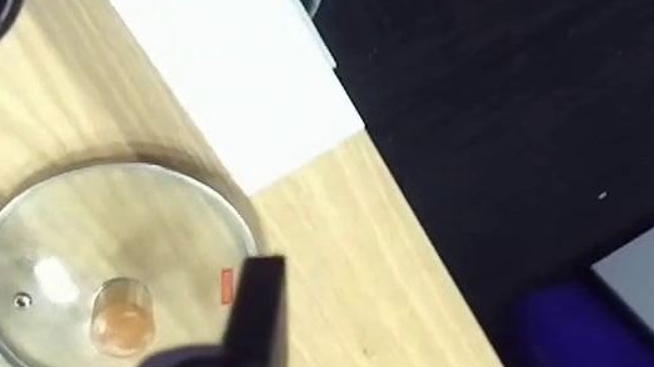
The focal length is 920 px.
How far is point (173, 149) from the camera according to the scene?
0.546m

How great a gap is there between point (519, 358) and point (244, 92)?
1.048m

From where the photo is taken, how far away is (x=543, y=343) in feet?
4.458

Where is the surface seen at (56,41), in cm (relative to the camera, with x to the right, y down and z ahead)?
(-14.6, -7.7, 50.7)

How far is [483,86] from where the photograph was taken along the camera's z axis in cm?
133.7

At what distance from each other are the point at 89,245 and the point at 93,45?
0.124 m

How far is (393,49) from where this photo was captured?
4.236 ft

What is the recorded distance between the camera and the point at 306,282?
0.602 m

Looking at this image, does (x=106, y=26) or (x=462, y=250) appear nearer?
(x=106, y=26)

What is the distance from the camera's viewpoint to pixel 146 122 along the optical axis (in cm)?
53.6

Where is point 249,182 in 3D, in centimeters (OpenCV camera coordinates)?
(-4.2, 0.0, 50.2)

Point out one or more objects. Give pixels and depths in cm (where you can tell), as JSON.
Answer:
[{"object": "glass lid", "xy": [115, 245]}, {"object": "white power strip", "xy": [209, 1], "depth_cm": 45.3}]

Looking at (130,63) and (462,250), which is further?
(462,250)

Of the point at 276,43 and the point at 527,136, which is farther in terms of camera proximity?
the point at 527,136

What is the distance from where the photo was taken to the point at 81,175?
21.22 inches

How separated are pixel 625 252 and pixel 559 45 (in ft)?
1.191

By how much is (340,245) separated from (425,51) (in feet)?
2.471

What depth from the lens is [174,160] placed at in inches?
21.64
